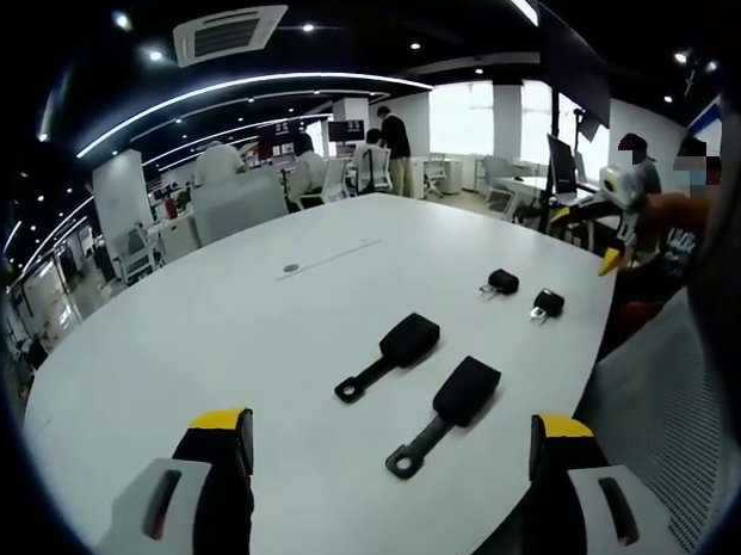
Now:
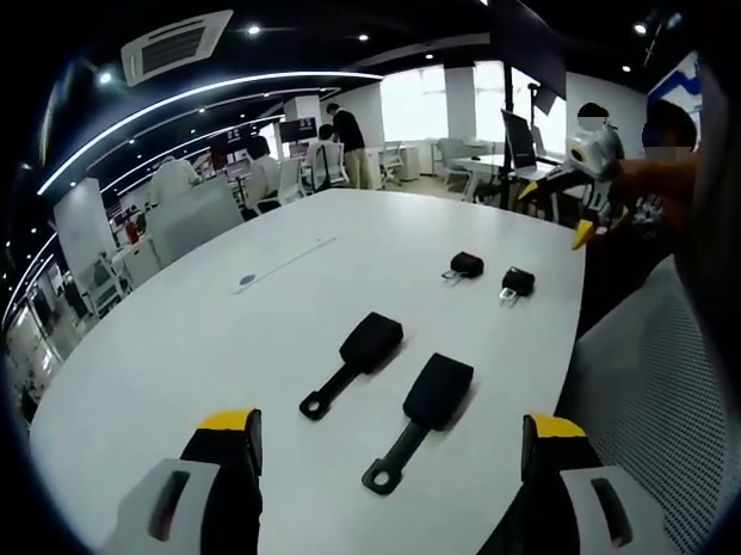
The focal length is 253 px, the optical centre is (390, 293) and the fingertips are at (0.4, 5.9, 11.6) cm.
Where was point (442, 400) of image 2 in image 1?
[469, 399]
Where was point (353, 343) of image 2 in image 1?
[393, 338]
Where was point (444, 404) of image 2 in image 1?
[470, 402]
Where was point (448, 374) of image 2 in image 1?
[477, 376]
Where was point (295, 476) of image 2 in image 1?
[322, 453]
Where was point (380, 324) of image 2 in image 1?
[419, 324]
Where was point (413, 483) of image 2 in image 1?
[433, 472]
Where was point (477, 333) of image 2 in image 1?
[508, 346]
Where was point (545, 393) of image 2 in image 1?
[563, 404]
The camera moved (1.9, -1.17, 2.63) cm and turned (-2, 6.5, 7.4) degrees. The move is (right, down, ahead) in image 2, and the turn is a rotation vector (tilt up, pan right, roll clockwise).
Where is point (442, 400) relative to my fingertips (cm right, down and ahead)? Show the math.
Same point in image 1: (469, 399)
Lens distortion: small
Without the rotation = (469, 399) rotated by (2, -6.5, -7.4) degrees = (449, 377)
Parallax in y = 377 − 400 = -23 px
Pixels from centre = 377 − 293 = 84 px
Depth = (focal length × move down − pixels from centre × move ahead) / parallax = (253 × (-1.17) − 84 × 2.63) / (-23) = (-296.01 − 220.92) / (-23) = -516.93 / (-23) = 22.5 cm
Right of the camera ≈ 5.1 cm
Down from the camera ≈ 10.3 cm
Offset = (right, down, depth) − fingertips = (5.1, 10.3, 22.5) − (0.4, 5.9, 11.6) = (4.7, 4.4, 10.9) cm
Between the fingers? no
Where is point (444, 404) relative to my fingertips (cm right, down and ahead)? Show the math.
Same point in image 1: (470, 402)
Lens distortion: too large to triangulate
Estimated depth ≈ 21.8 cm
Right of the camera ≈ 5.1 cm
Down from the camera ≈ 10.4 cm
Offset = (right, down, depth) − fingertips = (5.1, 10.4, 21.8) − (0.4, 5.9, 11.6) = (4.7, 4.5, 10.2) cm
Between the fingers? no
